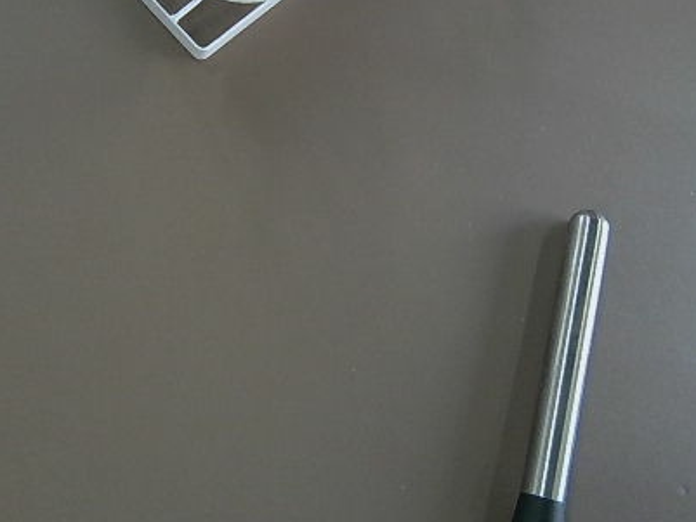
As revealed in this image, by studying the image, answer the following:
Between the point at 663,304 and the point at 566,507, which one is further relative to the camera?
the point at 663,304

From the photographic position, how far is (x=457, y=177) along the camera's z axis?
19.55 inches

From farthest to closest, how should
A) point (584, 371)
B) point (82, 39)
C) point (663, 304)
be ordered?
point (663, 304) → point (584, 371) → point (82, 39)

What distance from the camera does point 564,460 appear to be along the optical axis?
0.463 m

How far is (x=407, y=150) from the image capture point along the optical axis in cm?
49.1

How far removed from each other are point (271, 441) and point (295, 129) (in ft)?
0.586

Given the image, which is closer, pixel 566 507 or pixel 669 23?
pixel 566 507

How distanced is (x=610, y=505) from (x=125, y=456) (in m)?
0.279

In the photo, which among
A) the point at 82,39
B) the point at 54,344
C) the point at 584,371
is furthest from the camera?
the point at 584,371

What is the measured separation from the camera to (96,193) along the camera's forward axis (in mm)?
438

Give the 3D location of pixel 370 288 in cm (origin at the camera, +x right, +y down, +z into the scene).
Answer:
(1.3, 1.6, 47.0)

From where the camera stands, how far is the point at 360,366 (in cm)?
46.0

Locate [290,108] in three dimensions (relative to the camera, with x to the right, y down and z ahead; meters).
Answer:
(-0.034, -0.091, 0.476)

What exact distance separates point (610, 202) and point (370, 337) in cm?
18.5

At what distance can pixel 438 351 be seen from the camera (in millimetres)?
475

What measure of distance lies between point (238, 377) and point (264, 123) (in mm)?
147

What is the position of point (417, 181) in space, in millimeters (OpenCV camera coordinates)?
(42, -49, 489)

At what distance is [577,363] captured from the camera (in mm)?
479

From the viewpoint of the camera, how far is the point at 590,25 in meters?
0.542

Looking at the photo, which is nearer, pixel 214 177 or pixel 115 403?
pixel 115 403

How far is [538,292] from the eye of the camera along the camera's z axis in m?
0.498

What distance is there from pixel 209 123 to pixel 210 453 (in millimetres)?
183

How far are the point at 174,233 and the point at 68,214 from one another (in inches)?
2.25
